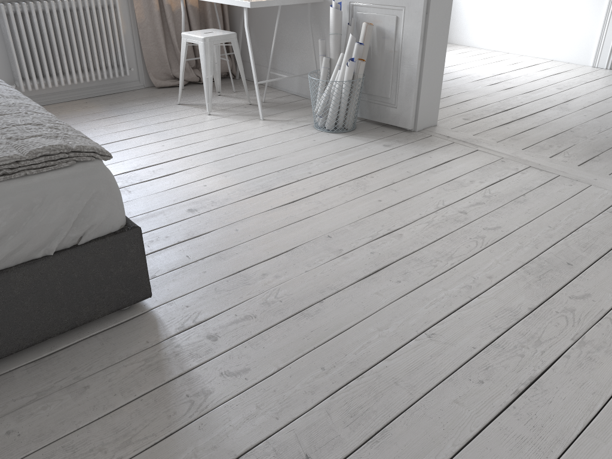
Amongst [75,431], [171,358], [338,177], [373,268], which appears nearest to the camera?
[75,431]

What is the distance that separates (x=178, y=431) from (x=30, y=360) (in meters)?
0.57

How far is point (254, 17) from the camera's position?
4.49m

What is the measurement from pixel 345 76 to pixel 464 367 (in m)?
2.23

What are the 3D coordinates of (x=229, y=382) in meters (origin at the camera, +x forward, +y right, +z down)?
(1.54, -0.22, 0.45)

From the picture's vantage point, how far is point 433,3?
10.5 ft

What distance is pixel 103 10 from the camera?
4053 millimetres

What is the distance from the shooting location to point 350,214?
249 cm

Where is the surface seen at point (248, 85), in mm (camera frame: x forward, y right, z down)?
(4646, -506, -1244)

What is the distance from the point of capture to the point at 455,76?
5.01 meters

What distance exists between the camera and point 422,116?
3.54m

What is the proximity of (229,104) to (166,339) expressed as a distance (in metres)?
2.74

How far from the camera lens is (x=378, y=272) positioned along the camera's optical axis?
2.05 m

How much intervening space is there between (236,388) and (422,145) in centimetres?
225

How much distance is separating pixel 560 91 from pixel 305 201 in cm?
309

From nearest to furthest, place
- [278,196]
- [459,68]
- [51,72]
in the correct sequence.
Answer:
[278,196] → [51,72] → [459,68]

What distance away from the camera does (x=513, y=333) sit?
1.74 meters

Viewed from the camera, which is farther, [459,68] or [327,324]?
[459,68]

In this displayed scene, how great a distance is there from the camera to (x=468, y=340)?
1710 millimetres

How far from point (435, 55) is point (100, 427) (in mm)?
2922

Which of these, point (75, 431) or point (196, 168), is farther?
point (196, 168)

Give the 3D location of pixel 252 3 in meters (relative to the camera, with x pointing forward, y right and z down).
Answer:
(3.41, -0.34, -1.44)

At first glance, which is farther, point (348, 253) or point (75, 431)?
point (348, 253)
